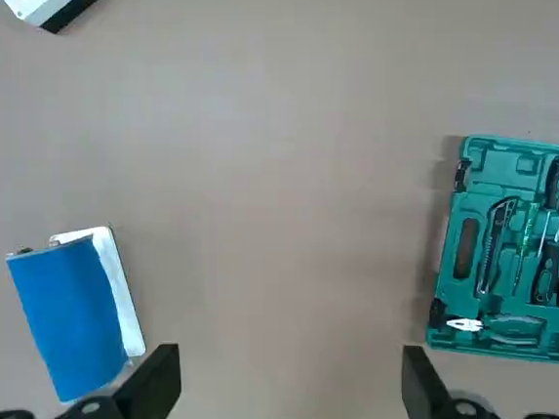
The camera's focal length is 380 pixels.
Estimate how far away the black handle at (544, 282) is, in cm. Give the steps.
Actual size: about 10.6 cm
Edge pixels: (539, 304), (556, 242)
Size in pixels = sqrt((556 - 539)^2 + (304 - 242)^2) = 64 px
Depth = focal length * actual size / size in pixels = 380 * 10.6 / 64 = 62.9 cm
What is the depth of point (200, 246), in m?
0.65
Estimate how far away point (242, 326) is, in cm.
67.4
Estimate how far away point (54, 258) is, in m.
0.53
